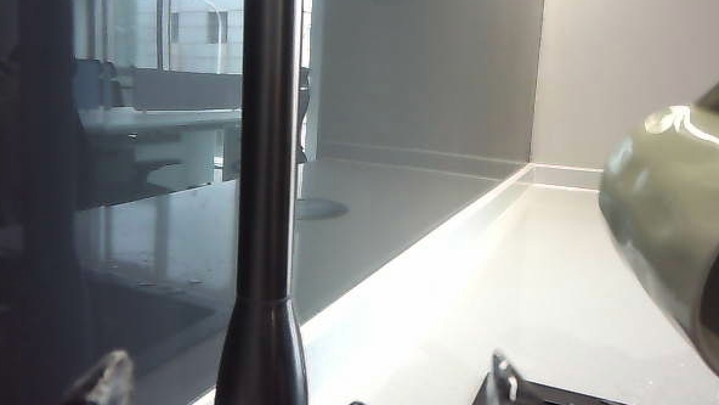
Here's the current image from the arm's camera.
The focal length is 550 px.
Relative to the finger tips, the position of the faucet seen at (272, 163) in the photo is higher.
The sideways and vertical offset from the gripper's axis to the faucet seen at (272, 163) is 2.7 cm left and 3.0 cm down.
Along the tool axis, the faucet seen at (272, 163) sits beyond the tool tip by 12.5 cm.
